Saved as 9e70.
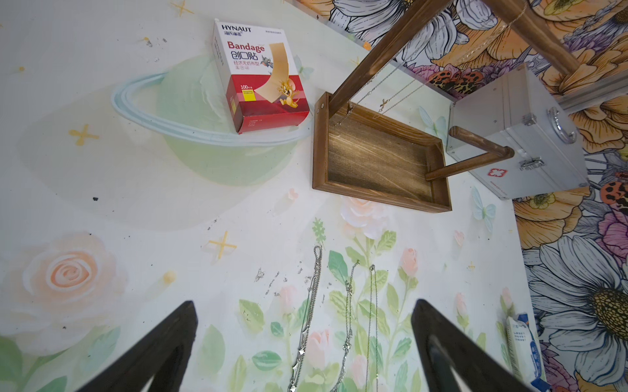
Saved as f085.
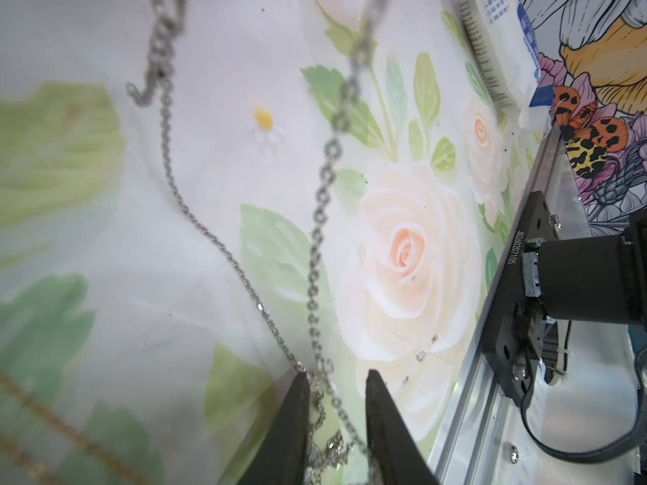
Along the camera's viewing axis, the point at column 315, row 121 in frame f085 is 121 mm out.
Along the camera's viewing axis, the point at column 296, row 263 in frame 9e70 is 313 mm out.
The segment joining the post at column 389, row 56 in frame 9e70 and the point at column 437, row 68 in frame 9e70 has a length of 434 mm.
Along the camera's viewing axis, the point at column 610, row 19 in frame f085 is 310 mm out.
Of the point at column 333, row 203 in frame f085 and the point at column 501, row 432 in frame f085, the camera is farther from the point at column 501, row 432 in frame f085.
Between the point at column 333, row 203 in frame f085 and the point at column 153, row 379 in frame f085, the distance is 84 mm.
